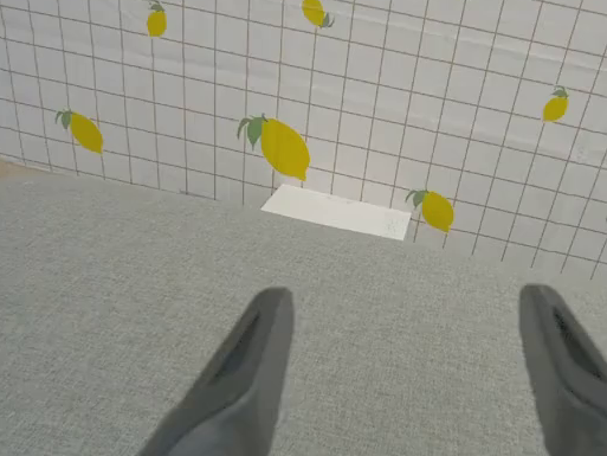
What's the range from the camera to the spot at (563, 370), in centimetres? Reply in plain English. I'd estimate 7.9 cm.
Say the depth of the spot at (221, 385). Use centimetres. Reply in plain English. That's 8.6 cm.
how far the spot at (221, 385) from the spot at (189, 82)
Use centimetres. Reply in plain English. Straight line: 89.0 cm.
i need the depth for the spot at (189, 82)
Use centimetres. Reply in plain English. Its depth is about 92.7 cm.
